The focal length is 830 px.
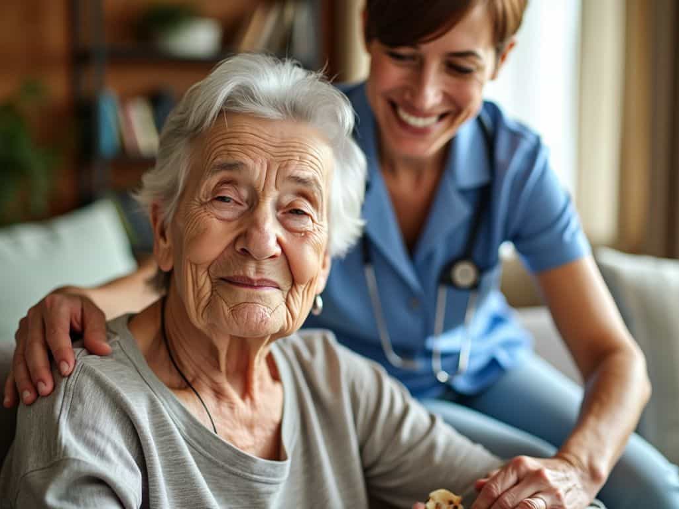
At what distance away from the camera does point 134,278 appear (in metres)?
1.60

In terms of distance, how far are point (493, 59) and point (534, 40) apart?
3325 mm

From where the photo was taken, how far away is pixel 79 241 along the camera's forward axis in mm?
2351

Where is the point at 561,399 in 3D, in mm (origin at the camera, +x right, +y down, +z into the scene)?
(491, 321, 1822)

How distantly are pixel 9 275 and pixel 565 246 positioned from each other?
4.50 ft

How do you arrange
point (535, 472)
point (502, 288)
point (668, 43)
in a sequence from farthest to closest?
point (502, 288) > point (668, 43) > point (535, 472)

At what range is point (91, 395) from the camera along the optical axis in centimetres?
111

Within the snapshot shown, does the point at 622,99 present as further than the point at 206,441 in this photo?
Yes

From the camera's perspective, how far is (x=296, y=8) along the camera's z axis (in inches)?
187

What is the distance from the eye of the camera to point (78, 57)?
467cm

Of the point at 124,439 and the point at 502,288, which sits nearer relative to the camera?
the point at 124,439

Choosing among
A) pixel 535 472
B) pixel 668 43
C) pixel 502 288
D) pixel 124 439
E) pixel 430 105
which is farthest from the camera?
pixel 502 288

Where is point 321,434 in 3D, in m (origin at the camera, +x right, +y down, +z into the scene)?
(-0.03, 0.30, 1.38)

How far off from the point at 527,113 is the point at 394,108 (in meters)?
3.34

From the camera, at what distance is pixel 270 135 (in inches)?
48.1

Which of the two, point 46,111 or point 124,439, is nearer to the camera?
point 124,439

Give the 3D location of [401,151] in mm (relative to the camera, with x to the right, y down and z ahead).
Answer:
(126, -209, 1681)

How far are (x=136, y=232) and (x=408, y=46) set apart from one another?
208 cm

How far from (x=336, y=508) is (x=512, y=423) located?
0.67 metres

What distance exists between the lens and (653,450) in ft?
5.42

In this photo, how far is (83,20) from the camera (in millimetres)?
4697

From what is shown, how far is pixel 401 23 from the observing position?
1.53m

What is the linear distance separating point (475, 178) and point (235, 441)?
2.66 ft
